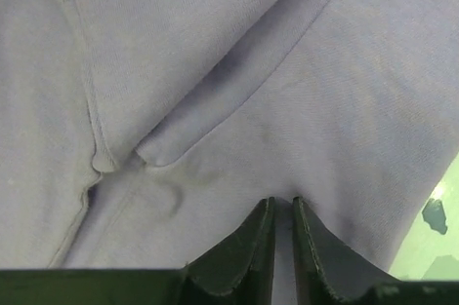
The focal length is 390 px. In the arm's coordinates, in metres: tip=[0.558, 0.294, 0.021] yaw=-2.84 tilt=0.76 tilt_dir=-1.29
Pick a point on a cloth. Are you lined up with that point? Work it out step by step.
Cloth: pixel (336, 69)
Going straight down, the gripper lands at: (282, 208)
Error right in the picture ≈ 0.019 m
Error up in the picture ≈ 0.053 m
Picture right, in the arm's axes = (cos(yaw), sin(yaw)) = (cos(-2.84), sin(-2.84)) = (-0.955, -0.297)
Picture up, in the arm's axes = (-sin(yaw), cos(yaw)) = (0.297, -0.955)
Move = error right × picture right + error up × picture up = 0.019 × (-0.955, -0.297) + 0.053 × (0.297, -0.955) = (-0.002, -0.056) m
New position = tip + move = (0.558, 0.294) + (-0.002, -0.056) = (0.556, 0.238) m
Distance to move = √((-0.002)² + (-0.056)²) = 0.056 m
Lined up (within 0.02 m)? 0.056 ≥ 0.02, so no
